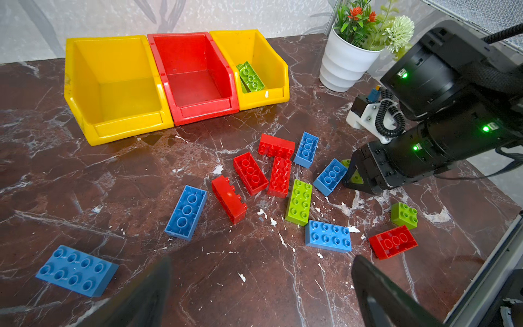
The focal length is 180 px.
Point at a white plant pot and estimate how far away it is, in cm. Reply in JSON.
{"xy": [347, 60], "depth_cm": 42.3}
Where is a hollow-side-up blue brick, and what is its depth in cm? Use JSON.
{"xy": [333, 174], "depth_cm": 32.7}
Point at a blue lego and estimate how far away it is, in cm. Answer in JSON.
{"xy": [75, 270], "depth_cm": 20.1}
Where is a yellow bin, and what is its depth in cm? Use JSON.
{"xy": [113, 92], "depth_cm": 36.1}
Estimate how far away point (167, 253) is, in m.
0.241
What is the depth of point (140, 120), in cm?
29.3
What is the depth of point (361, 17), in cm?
38.3
